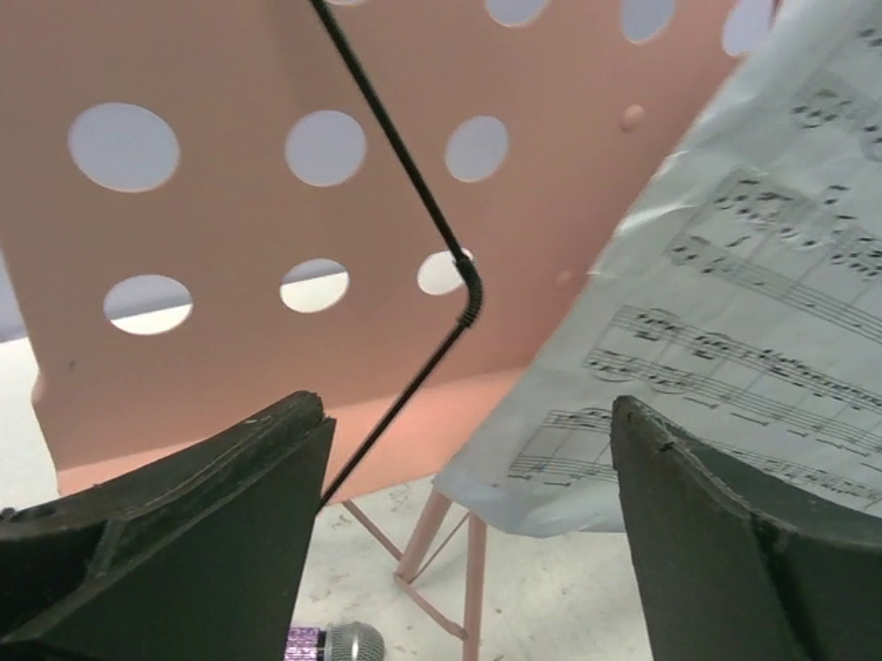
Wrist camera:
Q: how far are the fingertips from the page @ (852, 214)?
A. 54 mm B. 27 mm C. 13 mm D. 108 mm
D
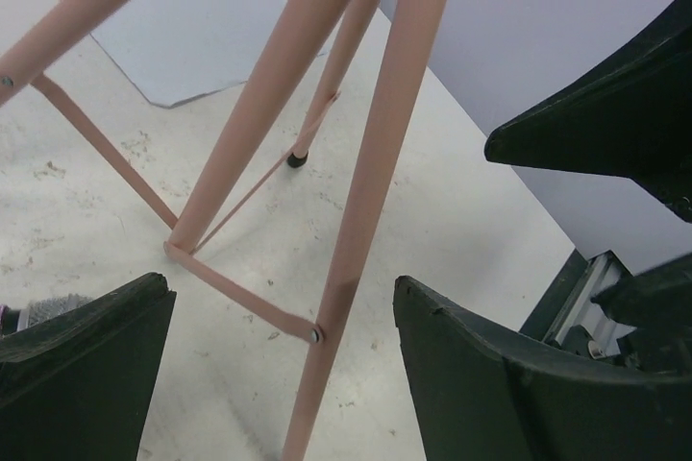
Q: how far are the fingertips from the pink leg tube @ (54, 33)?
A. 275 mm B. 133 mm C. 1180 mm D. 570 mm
B
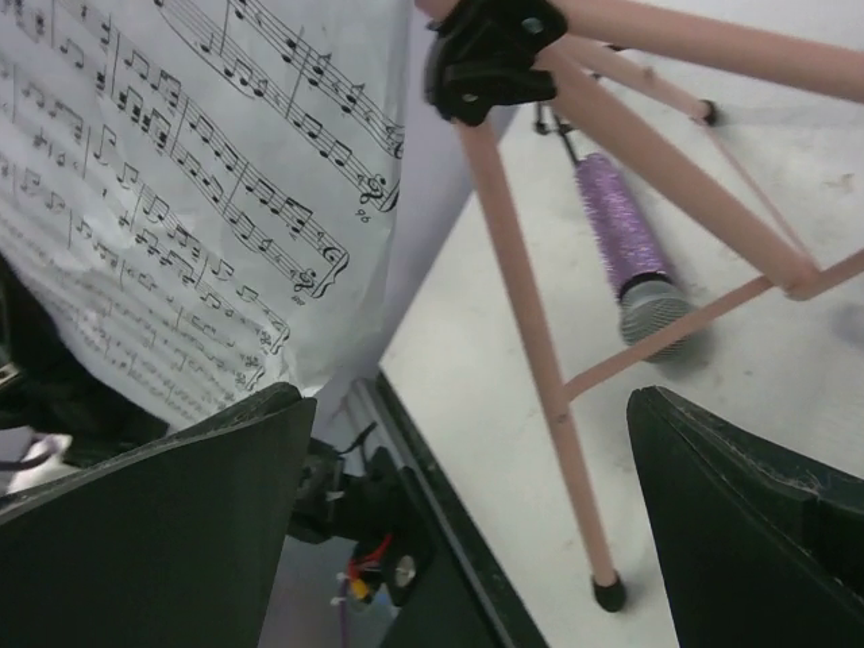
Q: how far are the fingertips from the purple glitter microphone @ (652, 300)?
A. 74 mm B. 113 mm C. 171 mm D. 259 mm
D
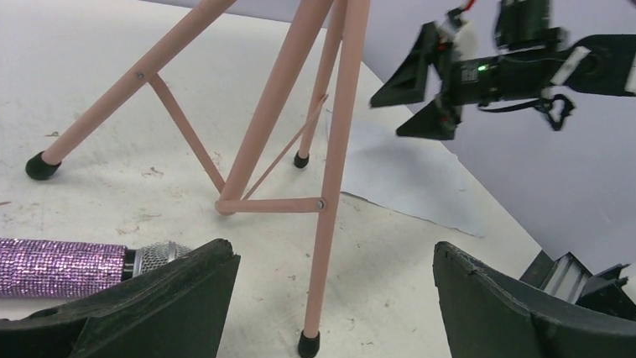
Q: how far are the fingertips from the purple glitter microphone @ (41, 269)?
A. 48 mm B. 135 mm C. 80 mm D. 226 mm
D
